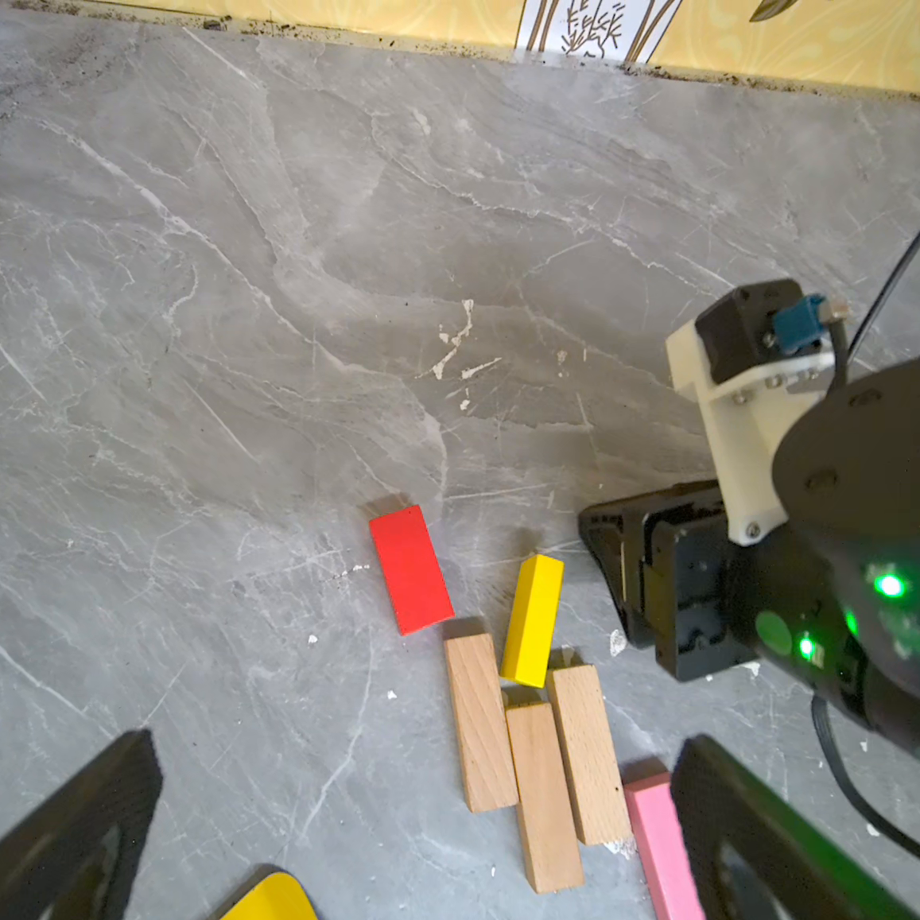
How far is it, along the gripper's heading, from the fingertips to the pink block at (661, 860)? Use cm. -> Approximately 8.5cm.
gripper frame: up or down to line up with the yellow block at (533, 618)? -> Down.
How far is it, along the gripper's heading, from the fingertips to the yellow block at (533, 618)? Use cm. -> Approximately 15.1cm.
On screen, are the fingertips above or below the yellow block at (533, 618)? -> Below.
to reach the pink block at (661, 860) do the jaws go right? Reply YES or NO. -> YES.
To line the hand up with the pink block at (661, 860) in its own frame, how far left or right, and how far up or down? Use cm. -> Right by 12.3cm; down by 18.8cm.
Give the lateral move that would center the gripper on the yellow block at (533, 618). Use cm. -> Right by 6.6cm.
